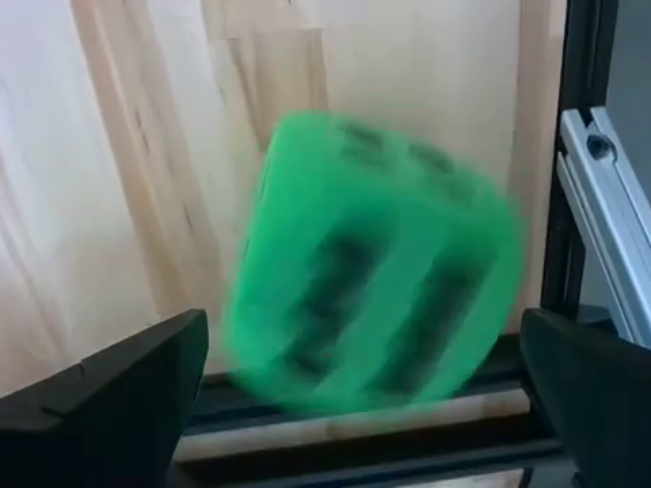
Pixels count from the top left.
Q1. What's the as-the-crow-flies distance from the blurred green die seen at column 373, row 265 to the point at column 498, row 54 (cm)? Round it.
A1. 11

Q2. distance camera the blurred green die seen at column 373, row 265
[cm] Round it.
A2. 12

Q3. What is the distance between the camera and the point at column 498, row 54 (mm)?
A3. 176

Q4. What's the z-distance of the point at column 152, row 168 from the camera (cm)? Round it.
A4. 18

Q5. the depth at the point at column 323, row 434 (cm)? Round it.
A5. 22

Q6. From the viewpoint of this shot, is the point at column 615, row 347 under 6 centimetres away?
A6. no

